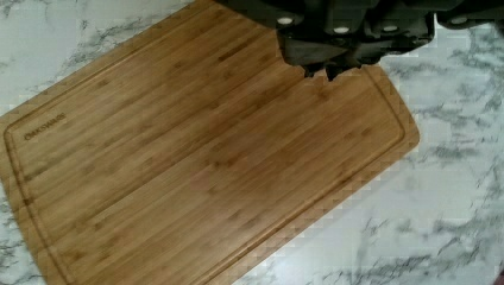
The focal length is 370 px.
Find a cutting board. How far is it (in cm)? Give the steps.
Location: (182, 154)
Opposite edges: (31, 251), (321, 76)
Span in the image = √((321 − 31)² + (251 − 76)²) = 339 px
Actual span ≈ 36.2 cm
Depth = focal length × actual span ÷ span in the image = 370 × 36.2 ÷ 339 = 39.5 cm
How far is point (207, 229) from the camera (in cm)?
38.0
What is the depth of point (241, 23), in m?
0.447
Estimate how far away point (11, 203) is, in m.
0.389
